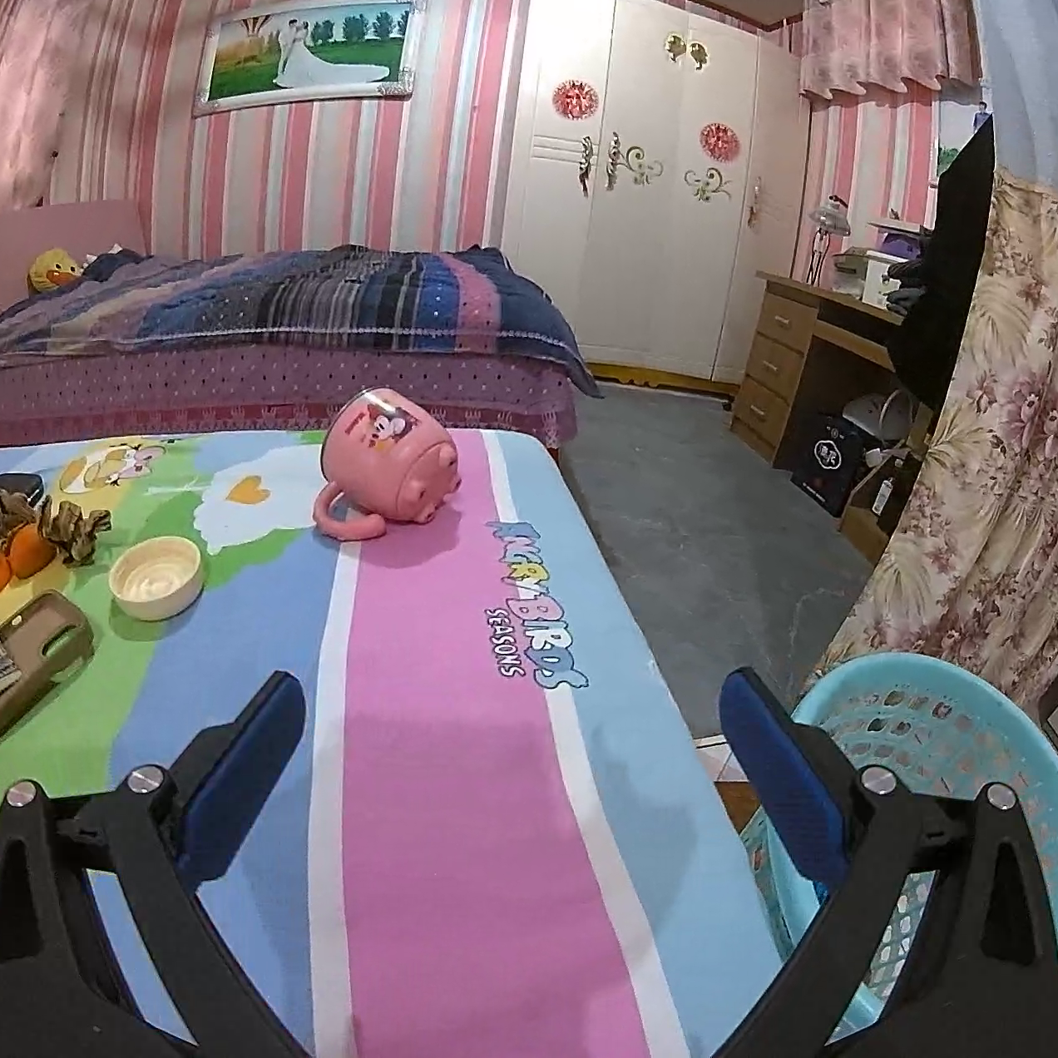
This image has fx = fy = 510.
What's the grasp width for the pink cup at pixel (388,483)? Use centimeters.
Approximately 9.3 centimeters.
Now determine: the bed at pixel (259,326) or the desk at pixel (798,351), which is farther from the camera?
The farther one is the desk.
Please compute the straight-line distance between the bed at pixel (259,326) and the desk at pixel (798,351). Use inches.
Estimated: 69.9 inches.
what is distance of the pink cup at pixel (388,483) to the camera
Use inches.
Somewhere near 12.0 inches.
